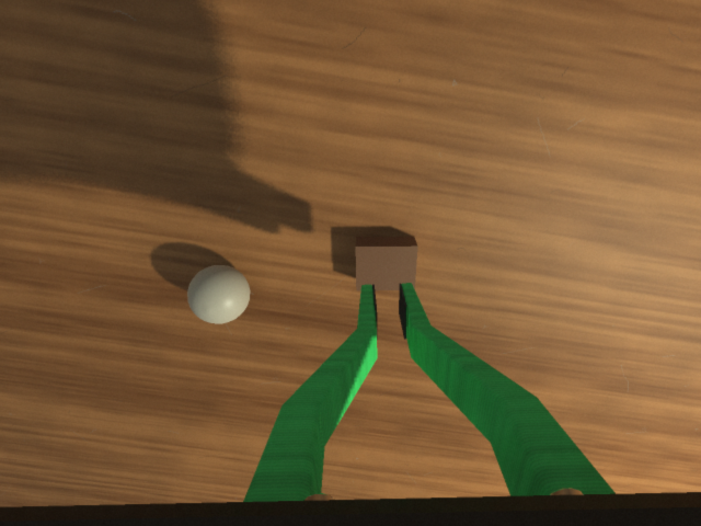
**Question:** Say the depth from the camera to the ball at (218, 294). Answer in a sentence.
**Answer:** The range from the camera to the ball at (218, 294) is 0.156 m.

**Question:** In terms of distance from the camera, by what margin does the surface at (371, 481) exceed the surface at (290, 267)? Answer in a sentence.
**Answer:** The distance from the camera to the surface at (371, 481) exceeds that to the surface at (290, 267) by 0.080 m.

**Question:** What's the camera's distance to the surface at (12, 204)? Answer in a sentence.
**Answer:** In this image, the depth of the surface at (12, 204) is roughly 0.167 m.

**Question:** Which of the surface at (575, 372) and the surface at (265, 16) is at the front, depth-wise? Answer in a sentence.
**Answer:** In the comparison between the surface at (575, 372) and the surface at (265, 16), the closer to the camera is the surface at (265, 16).

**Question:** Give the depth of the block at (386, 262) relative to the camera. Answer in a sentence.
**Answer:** The block at (386, 262) has a depth from the camera of 0.162 m.

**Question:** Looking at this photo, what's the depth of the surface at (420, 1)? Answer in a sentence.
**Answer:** In camera coordinates, the surface at (420, 1) has a depth of 0.127 m.

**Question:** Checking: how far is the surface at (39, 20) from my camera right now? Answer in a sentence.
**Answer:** The surface at (39, 20) sits 0.133 m from the camera.

